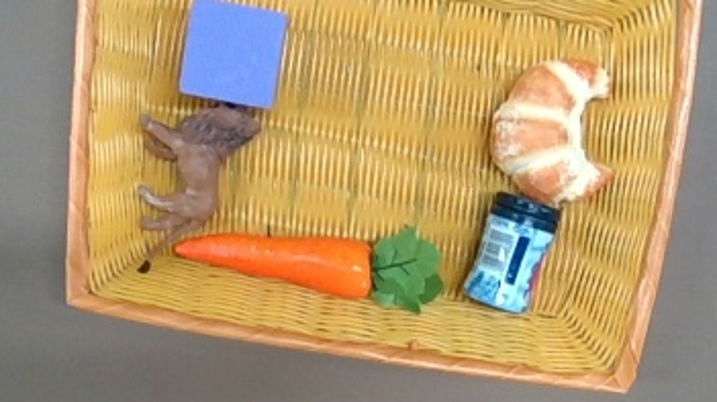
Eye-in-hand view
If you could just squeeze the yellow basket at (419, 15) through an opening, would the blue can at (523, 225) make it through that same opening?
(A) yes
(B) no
A
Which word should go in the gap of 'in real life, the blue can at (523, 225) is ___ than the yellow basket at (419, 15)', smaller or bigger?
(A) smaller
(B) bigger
A
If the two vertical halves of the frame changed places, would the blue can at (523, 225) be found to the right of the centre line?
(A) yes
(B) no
B
